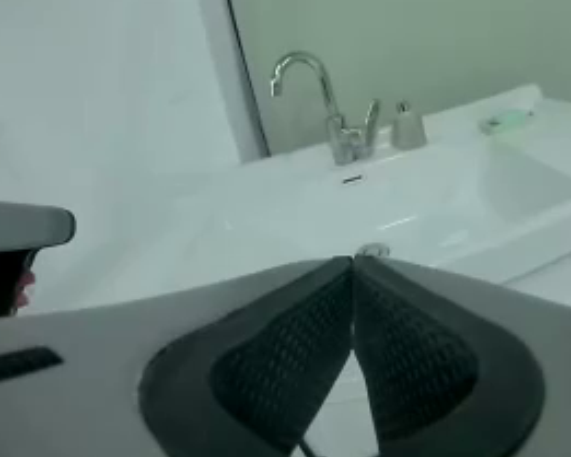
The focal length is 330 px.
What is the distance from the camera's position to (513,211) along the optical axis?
525 mm

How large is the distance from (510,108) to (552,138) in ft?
0.745

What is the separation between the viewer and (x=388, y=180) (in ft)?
2.184

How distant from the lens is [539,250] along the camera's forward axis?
0.292 meters

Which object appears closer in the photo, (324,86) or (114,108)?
(324,86)

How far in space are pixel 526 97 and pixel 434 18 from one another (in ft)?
1.107

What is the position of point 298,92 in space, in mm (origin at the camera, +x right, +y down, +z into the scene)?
(28, -366, 862)

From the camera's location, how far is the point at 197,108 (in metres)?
0.776

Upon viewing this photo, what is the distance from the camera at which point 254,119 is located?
0.917 m

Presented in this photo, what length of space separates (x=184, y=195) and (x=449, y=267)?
0.695 meters

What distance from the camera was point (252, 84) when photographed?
871mm

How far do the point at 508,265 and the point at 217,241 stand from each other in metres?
0.518

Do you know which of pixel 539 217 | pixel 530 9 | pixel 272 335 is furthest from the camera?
pixel 530 9

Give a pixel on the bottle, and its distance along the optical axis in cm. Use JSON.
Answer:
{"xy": [408, 123], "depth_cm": 63.2}

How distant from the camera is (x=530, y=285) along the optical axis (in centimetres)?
31.9

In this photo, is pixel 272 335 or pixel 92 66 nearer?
pixel 272 335

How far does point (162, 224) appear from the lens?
73.0 centimetres

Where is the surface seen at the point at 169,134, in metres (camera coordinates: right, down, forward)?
(-0.299, -0.220, 0.818)
